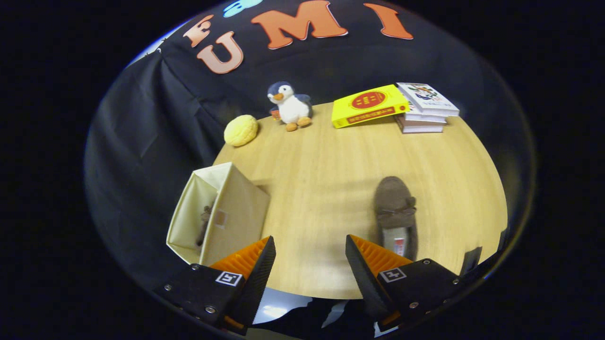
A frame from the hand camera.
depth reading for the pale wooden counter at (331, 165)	427 mm
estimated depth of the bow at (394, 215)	231 mm
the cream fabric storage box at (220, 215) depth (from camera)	250 mm
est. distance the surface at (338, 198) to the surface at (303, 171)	143 mm
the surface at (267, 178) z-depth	484 mm
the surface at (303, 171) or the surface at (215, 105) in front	The surface at (303, 171)
